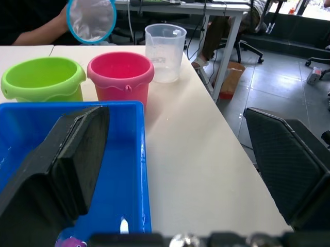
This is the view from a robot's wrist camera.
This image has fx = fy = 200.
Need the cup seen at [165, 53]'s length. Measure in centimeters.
Around 13.7 centimeters.
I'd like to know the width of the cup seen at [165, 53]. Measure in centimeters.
Around 8.8 centimeters.
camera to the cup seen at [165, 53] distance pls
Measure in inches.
Around 17.8 inches.
